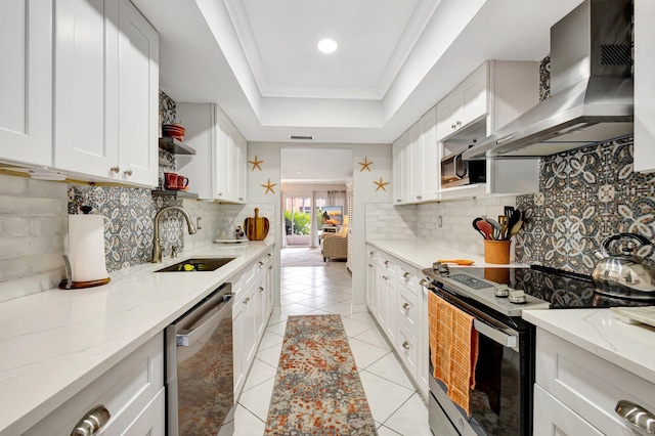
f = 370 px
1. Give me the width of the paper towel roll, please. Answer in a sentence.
The paper towel roll is approximately 0.12 metres in width.
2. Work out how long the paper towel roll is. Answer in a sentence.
The estimated length of the paper towel roll is 0.23 metres.
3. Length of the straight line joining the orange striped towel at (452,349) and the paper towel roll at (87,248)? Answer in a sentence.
The orange striped towel at (452,349) and the paper towel roll at (87,248) are 1.41 metres apart.
